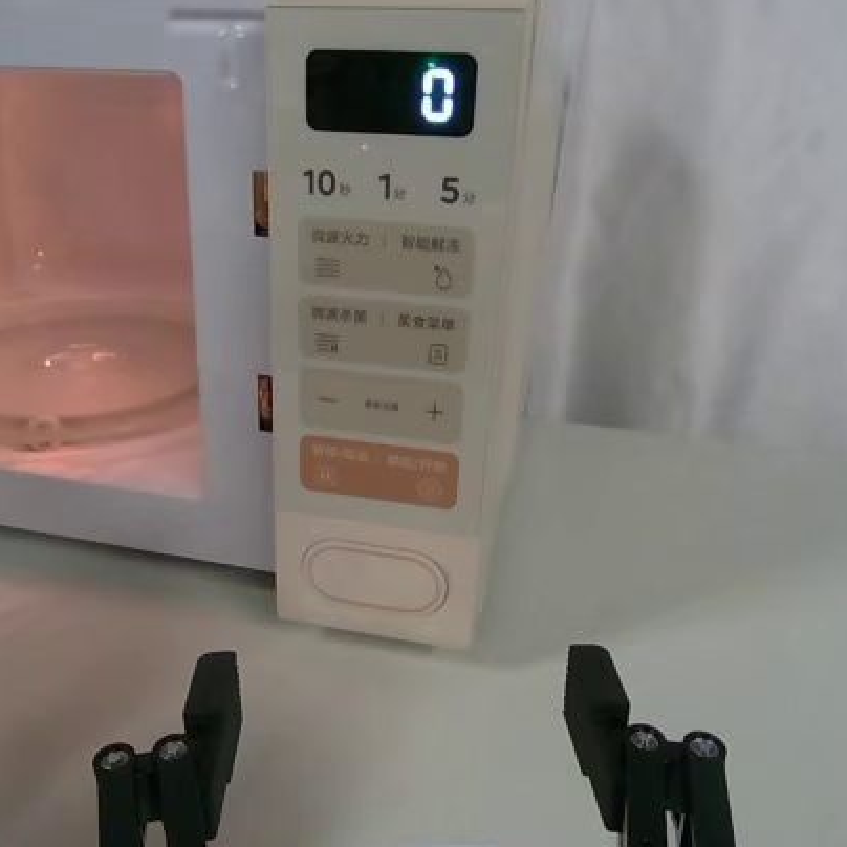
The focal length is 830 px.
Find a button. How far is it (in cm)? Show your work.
Location: (374, 579)
Opposite edges: (304, 569), (448, 586)
Apparent size = √((448 − 304)² + (586 − 569)²) = 145 px
Real size ≈ 5.6 cm
Distance from the camera = focal length × real size ÷ apparent size = 830 × 5.6 ÷ 145 = 32.1 cm
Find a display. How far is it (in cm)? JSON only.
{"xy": [391, 93], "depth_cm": 24.9}
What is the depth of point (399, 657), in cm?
34.2
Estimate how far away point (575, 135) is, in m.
0.57
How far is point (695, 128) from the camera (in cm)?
54.9
